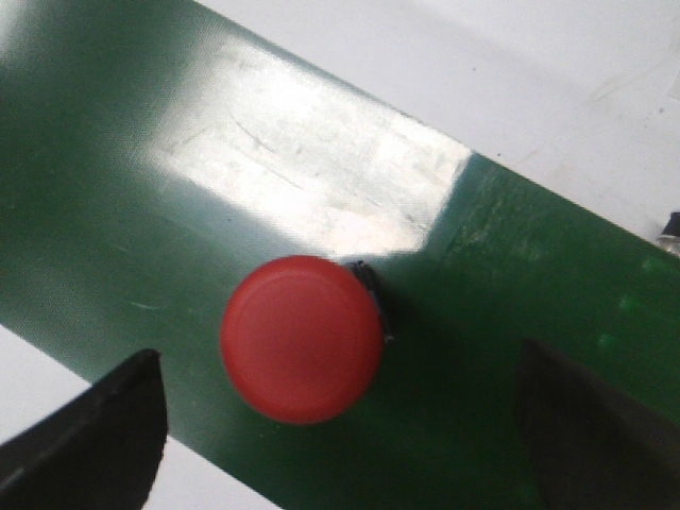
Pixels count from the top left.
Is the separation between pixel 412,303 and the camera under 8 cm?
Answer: No.
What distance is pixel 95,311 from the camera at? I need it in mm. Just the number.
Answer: 200
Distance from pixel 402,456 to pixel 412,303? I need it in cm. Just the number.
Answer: 5.3
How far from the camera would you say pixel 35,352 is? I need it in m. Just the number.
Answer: 0.274
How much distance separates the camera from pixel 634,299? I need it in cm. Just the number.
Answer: 18.0
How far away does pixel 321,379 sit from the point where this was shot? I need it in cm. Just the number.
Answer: 12.1
